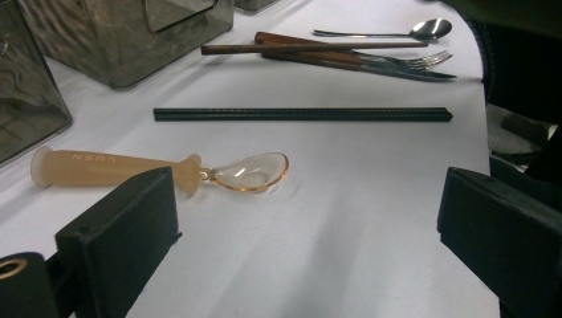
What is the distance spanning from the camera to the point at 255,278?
13.2 cm

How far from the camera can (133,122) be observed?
0.188 m

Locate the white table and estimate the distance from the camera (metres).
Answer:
[332,199], 0.169 metres

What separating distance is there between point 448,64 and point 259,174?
0.274m

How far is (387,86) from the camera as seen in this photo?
26.5cm

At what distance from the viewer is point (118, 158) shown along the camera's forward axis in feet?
0.500

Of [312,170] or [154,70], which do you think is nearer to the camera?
[312,170]

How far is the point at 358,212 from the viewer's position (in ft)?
0.543

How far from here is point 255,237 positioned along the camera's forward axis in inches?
5.74

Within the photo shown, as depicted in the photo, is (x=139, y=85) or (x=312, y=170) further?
(x=139, y=85)

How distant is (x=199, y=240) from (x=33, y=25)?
0.202 meters

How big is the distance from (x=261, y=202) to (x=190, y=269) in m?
0.051

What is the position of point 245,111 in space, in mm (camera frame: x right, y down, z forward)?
(-24, -33, 207)

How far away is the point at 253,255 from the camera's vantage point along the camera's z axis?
0.458ft

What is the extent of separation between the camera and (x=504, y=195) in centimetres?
7.0

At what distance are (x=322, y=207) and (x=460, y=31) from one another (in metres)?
0.387

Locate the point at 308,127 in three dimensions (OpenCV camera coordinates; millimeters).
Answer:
(21, -22, 210)

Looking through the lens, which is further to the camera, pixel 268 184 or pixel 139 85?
pixel 139 85
